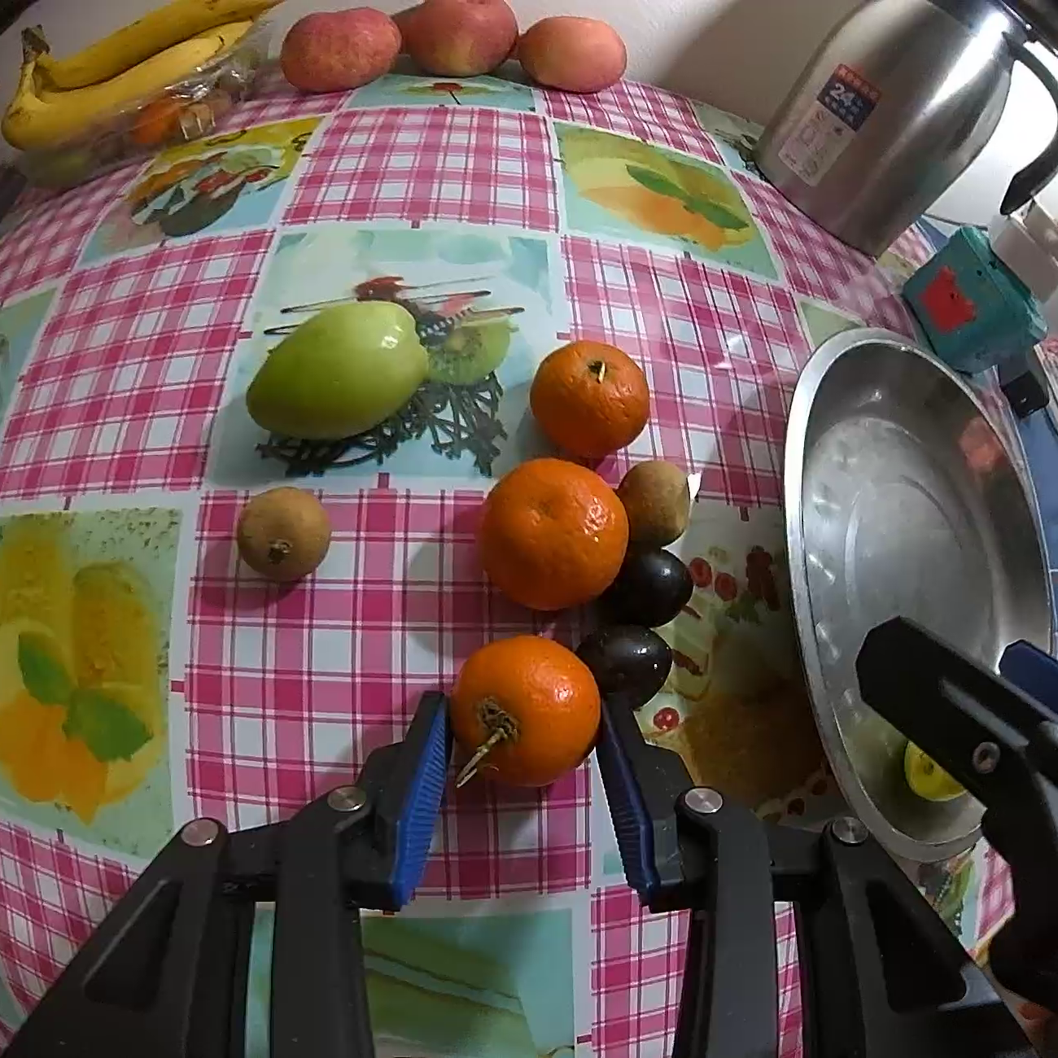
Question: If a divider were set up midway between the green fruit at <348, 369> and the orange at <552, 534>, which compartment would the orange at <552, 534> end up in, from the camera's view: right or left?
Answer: Right

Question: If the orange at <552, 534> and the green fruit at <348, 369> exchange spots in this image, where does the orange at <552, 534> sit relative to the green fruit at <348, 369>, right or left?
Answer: Left

